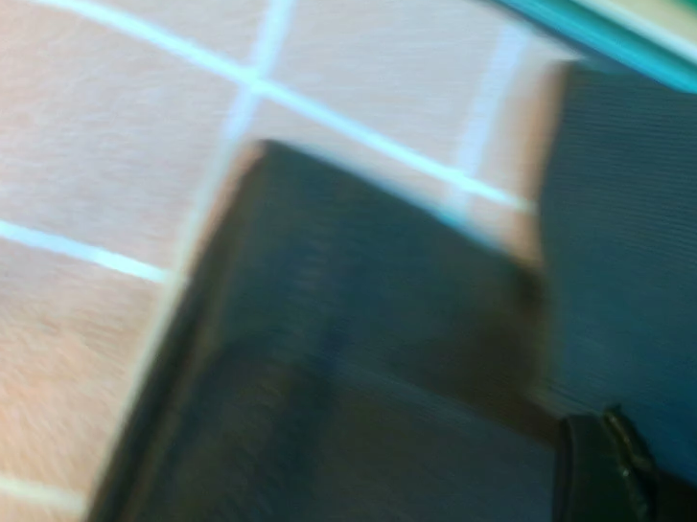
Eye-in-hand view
What's the camera depth reading for the spot at pixel (441, 85)?
A) 9.2 cm
B) 82.8 cm
C) 39.8 cm
D) 19.1 cm
Answer:
D
What depth would a depth sensor at the camera report for the spot at pixel (55, 289)?
A) 4.5 cm
B) 16.1 cm
C) 6.9 cm
D) 10.6 cm
Answer:
B
Which is the more faraway one, the spot at pixel (645, 107) or the spot at pixel (372, 432)?
A) the spot at pixel (372, 432)
B) the spot at pixel (645, 107)
Answer:
B
